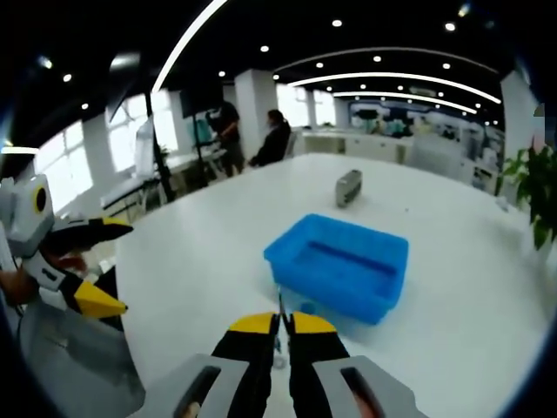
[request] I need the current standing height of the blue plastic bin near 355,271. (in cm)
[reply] It's 5.2 centimetres tall.
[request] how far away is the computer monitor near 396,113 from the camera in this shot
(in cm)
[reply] Estimated at 354.2 centimetres.
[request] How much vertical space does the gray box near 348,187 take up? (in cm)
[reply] It's 6.9 centimetres tall.
